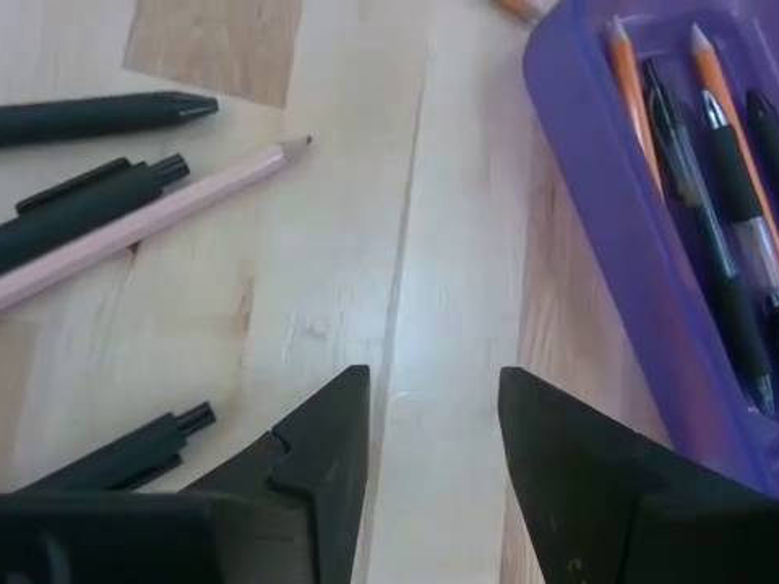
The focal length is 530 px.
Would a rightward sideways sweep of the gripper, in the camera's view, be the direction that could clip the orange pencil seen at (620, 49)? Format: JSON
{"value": "yes"}
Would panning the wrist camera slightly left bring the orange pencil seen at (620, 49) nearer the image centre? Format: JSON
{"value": "no"}
